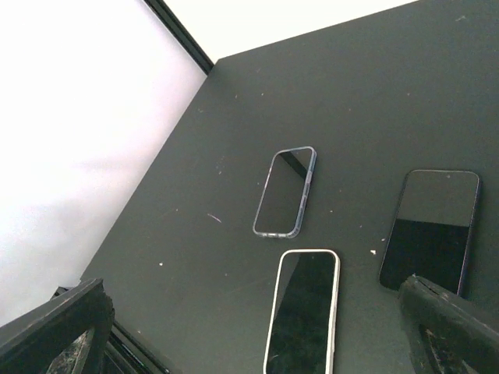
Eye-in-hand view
From the current fingertip position, the phone at [300, 339] is reached by moving 53 millimetres to the right, 218 millimetres down and 153 millimetres forward.
